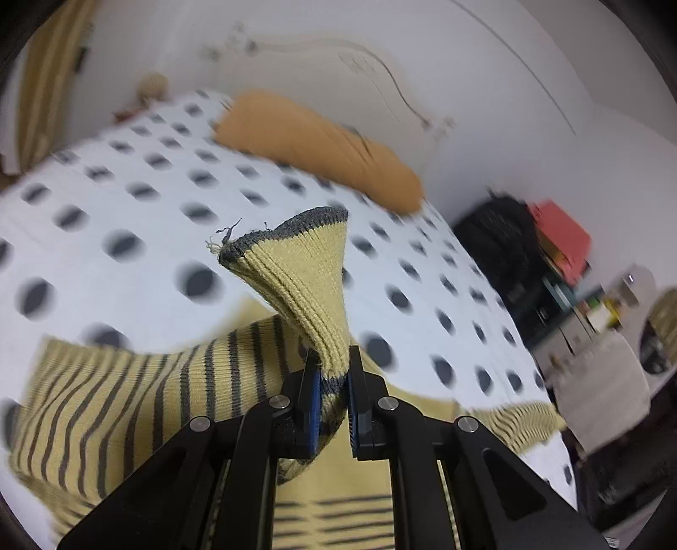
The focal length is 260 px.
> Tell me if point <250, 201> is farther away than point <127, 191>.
Yes.
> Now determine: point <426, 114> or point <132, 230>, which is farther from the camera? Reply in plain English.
Given point <426, 114> and point <132, 230>, the farther one from the lens is point <426, 114>.
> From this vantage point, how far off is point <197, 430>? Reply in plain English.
Seen from the camera, point <197, 430> lies at a depth of 60 mm.
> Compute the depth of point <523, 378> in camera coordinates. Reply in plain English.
Along the camera's viewing axis, point <523, 378> is 554 mm out.
